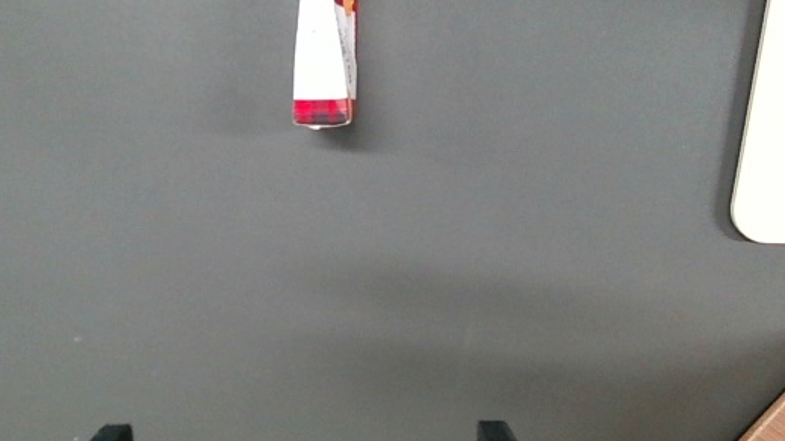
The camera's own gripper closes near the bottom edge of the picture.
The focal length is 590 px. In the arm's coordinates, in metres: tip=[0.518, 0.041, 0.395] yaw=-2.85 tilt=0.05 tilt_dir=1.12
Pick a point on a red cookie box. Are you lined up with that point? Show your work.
Red cookie box: at (322, 14)
Going straight down, the gripper lands at: (344, 210)
Offset right in the picture ~ -0.009 m
Offset up in the picture ~ 0.155 m
Picture right, in the arm's axes = (cos(yaw), sin(yaw)) = (cos(-2.85), sin(-2.85)) = (-0.958, -0.287)
Picture up, in the arm's axes = (-sin(yaw), cos(yaw)) = (0.287, -0.958)
Move = offset right * picture right + offset up * picture up = -0.009 * (-0.958, -0.287) + 0.155 * (0.287, -0.958) = (0.053, -0.146) m
Goal = tip + move = (0.518, 0.041) + (0.053, -0.146) = (0.571, -0.105) m
Distance to move = sqrt(0.053**2 + (-0.146)**2) = 0.155 m
Lined up (within 0.02 m)? 0.155 >= 0.02, so no
